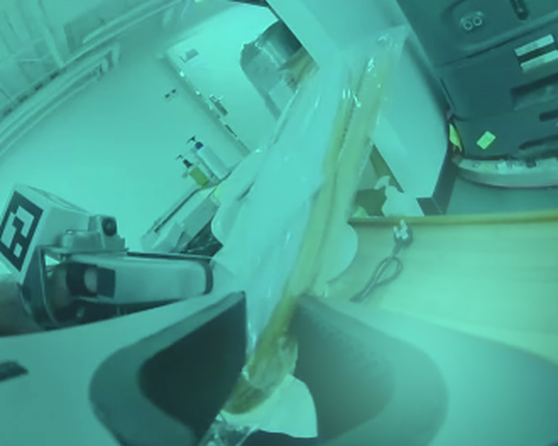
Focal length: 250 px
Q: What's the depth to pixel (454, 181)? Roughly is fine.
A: 84 centimeters
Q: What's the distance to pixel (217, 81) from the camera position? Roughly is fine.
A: 306 centimeters
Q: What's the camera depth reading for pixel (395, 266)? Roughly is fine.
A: 41 centimeters
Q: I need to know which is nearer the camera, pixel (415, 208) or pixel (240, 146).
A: Pixel (415, 208)
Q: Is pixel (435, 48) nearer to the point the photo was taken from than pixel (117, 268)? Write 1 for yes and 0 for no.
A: 0
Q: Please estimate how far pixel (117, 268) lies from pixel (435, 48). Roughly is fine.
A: 80 centimeters
